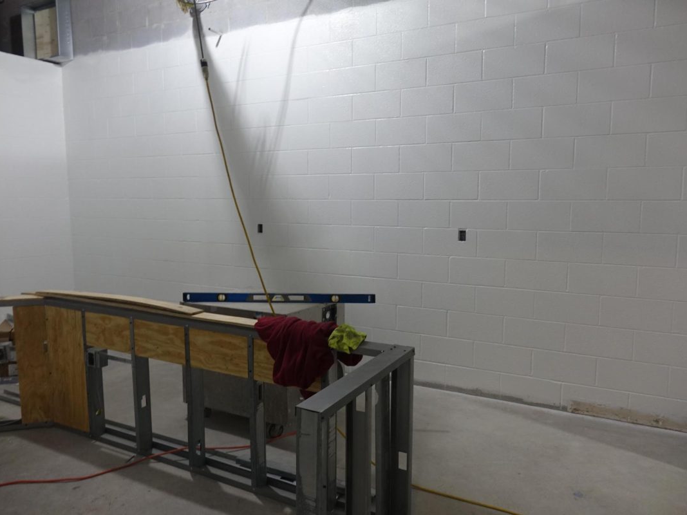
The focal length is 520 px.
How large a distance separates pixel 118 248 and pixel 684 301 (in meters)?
4.80

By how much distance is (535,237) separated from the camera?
341 cm

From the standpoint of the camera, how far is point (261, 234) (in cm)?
442

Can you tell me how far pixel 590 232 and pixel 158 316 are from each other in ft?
8.57

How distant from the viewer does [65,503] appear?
8.03 feet

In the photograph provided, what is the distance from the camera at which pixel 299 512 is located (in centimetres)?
157

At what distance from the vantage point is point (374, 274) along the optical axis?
398 cm

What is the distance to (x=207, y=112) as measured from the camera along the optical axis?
4575mm

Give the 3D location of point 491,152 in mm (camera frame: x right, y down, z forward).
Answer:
(994, -706, 3493)

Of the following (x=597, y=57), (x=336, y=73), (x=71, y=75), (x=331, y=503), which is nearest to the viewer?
(x=331, y=503)

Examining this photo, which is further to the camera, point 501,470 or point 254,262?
point 254,262

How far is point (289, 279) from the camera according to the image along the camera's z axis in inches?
170

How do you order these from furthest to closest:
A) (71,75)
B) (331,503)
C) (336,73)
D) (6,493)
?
(71,75) > (336,73) > (6,493) > (331,503)

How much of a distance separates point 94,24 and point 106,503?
4.57 meters

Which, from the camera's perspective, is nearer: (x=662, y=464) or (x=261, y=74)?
(x=662, y=464)

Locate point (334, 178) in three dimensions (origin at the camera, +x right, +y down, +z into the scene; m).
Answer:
(-0.07, -0.61, 4.05)

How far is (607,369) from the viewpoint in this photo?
10.8 feet

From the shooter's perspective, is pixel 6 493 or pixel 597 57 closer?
pixel 6 493

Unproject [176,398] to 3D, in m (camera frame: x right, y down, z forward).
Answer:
(-1.18, 1.00, 3.73)

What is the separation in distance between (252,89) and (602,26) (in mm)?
2602

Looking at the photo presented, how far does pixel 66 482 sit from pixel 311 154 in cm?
269

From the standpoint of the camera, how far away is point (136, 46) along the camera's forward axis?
16.1ft

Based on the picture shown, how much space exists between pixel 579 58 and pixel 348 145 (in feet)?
5.45
